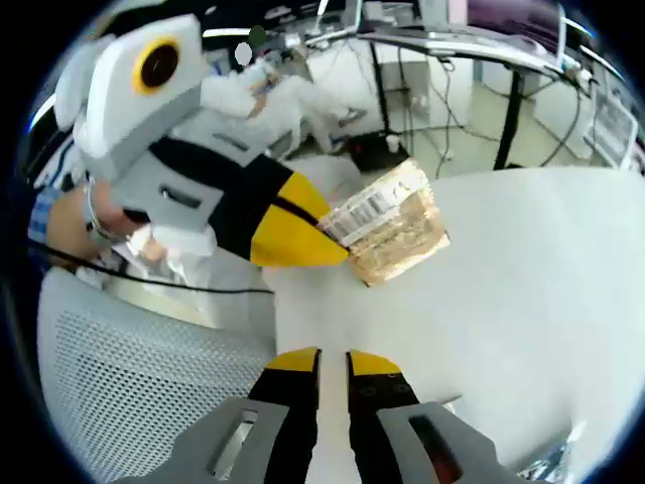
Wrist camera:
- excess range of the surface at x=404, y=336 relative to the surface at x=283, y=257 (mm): 32
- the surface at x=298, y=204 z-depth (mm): 103
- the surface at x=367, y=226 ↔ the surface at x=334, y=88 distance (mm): 1399
